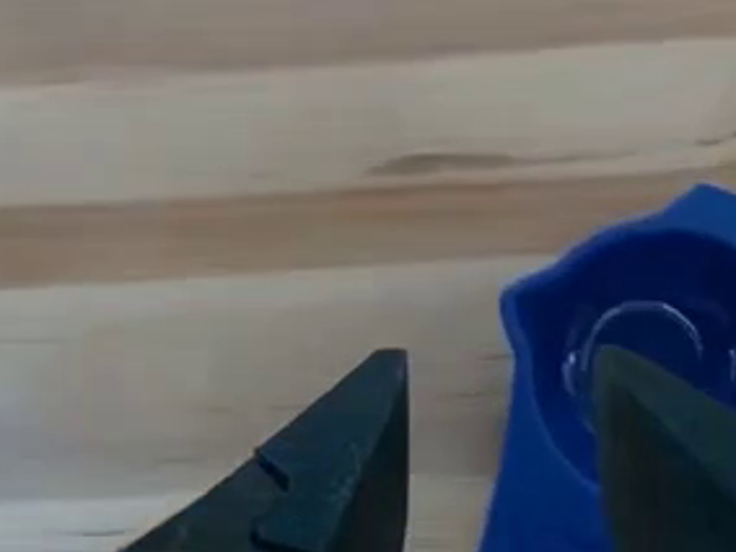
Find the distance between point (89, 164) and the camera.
It's about 0.187 m away.

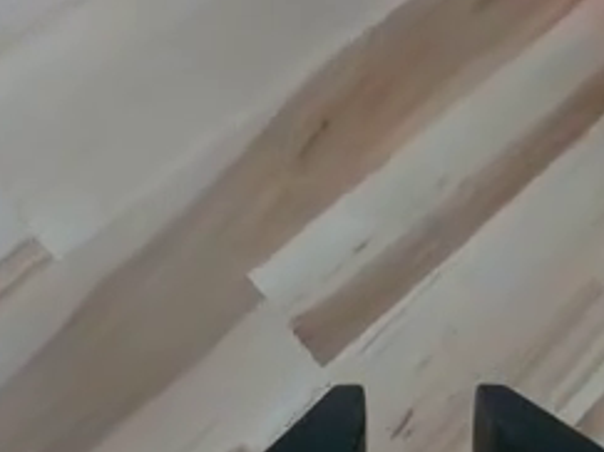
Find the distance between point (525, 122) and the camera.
It's about 0.333 m away.

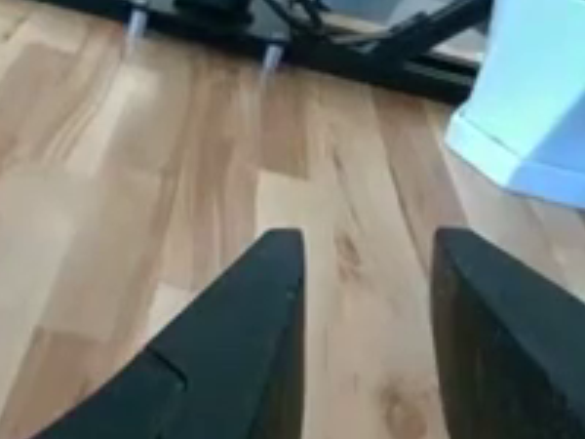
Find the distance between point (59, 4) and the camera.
It's about 0.732 m away.

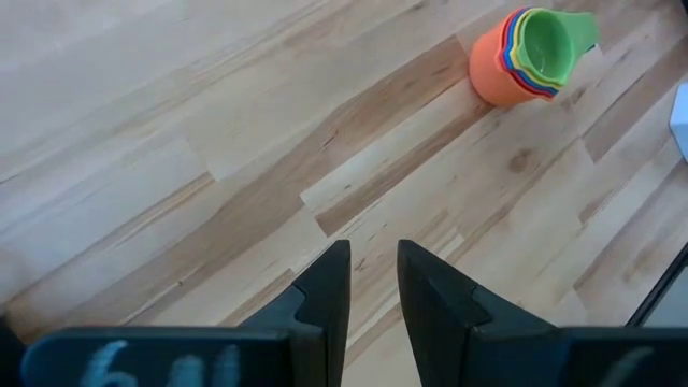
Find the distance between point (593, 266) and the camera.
It's about 0.411 m away.

